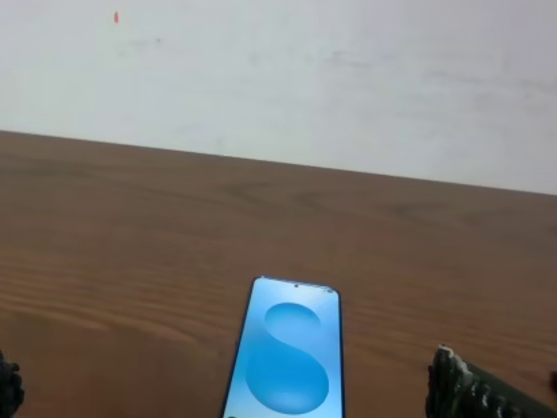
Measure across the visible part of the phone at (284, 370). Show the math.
Actual size ~ 7.4 cm
Edges: (234, 363), (343, 379)
Size in pixels = sqrt((343 - 234)**2 + (379 - 363)**2) = 110 px
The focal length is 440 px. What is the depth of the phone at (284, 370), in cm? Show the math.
Depth = focal length * actual size / size in pixels = 440 * 7.4 / 110 = 29.6 cm
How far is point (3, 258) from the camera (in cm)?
38.5
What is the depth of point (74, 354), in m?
0.302
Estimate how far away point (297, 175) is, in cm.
58.0
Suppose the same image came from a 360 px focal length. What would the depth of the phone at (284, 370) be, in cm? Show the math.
Depth = focal length * actual size / size in pixels = 360 * 7.4 / 110 = 24.2 cm
